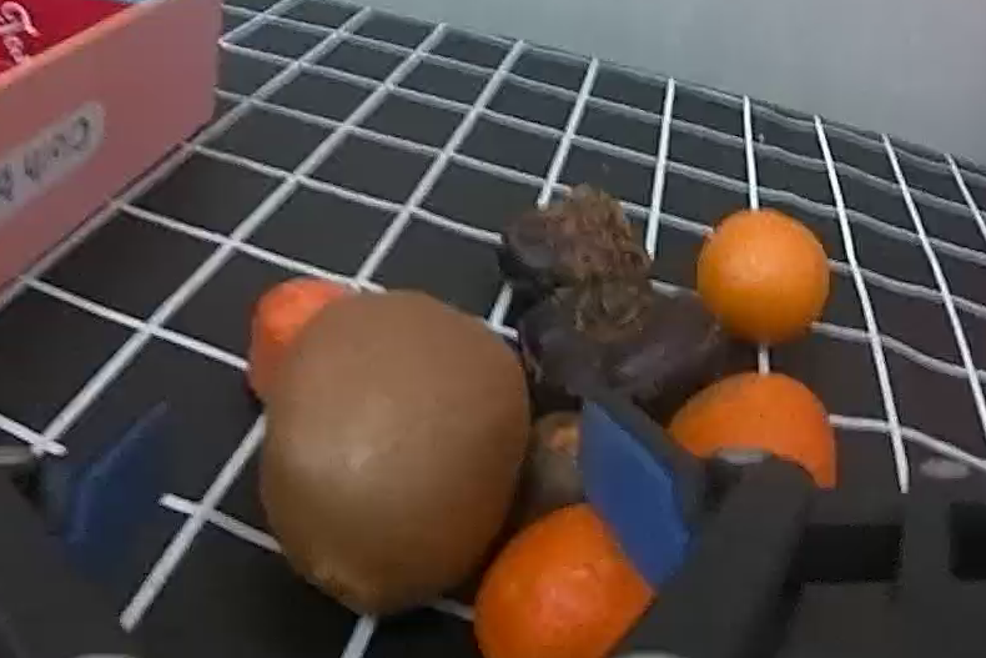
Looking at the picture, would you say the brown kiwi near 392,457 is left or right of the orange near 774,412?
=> left
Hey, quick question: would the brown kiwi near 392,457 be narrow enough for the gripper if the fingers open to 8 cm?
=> yes
